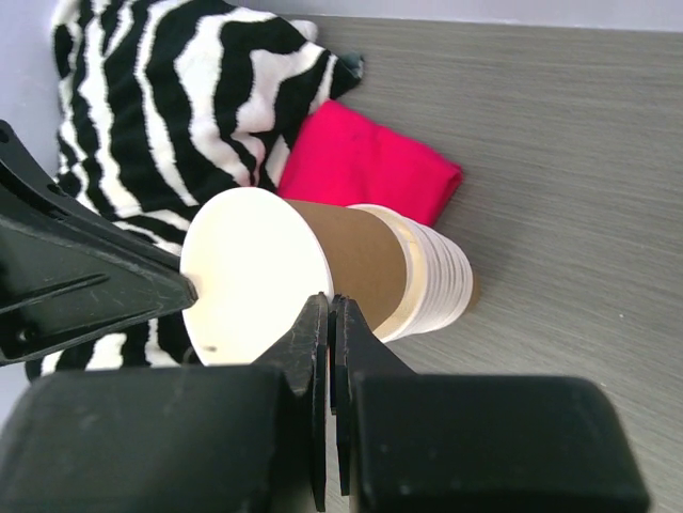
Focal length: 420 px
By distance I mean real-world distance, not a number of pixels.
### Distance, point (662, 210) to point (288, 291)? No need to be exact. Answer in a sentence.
The direct distance between point (662, 210) and point (288, 291) works out to 364 mm.

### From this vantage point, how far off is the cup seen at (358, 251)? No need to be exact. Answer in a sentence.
Seen from the camera, the cup seen at (358, 251) lies at a depth of 186 mm.

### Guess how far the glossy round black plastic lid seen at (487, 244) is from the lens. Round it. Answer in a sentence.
This image doesn't seem to have a glossy round black plastic lid in it.

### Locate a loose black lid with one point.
I can't answer that: there isn't a loose black lid in the photo.

